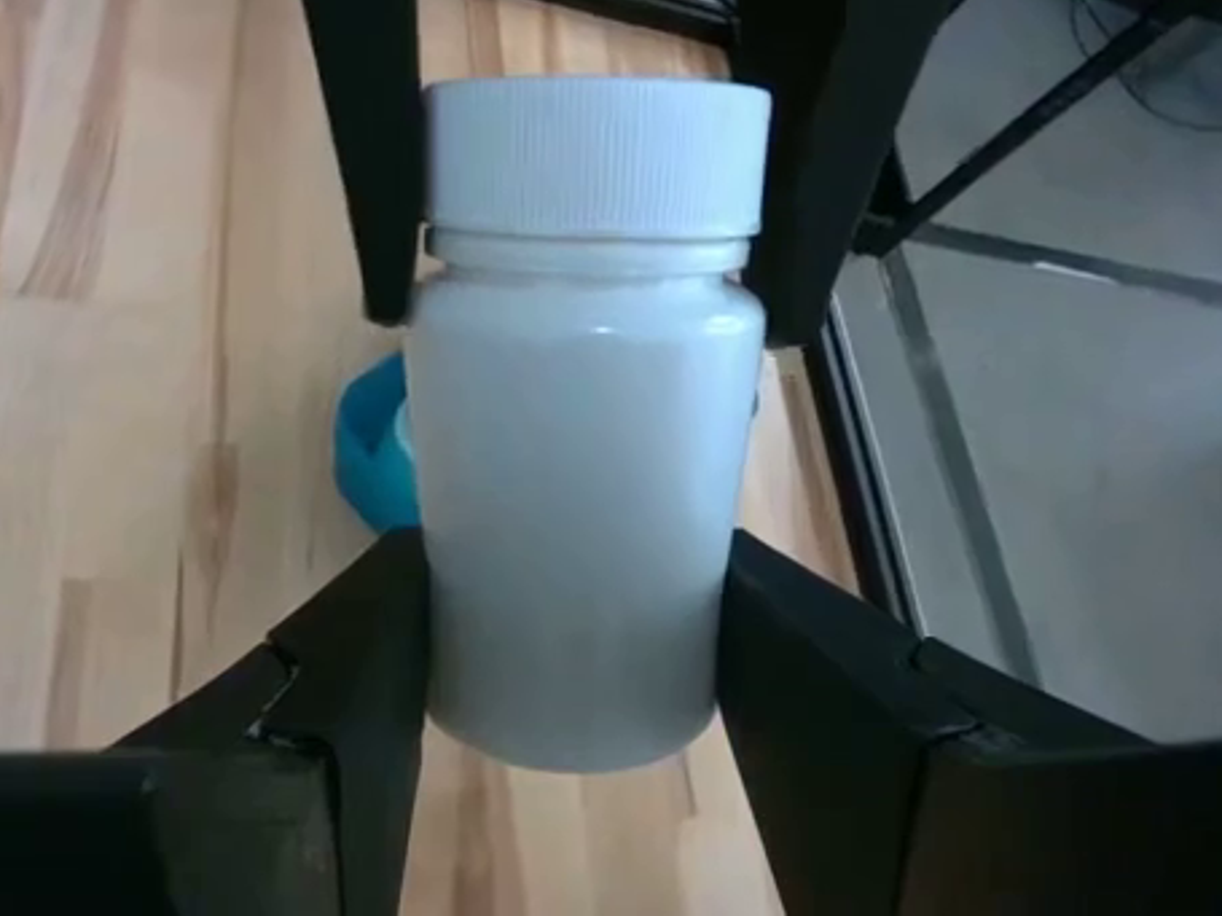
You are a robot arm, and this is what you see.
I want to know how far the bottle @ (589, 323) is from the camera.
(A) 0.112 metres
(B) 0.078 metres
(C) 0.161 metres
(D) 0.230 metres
(B)

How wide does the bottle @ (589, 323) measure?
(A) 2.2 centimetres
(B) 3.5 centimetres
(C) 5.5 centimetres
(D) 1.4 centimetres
(B)

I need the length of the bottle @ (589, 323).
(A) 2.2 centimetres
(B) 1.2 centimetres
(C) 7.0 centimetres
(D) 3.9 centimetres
(C)

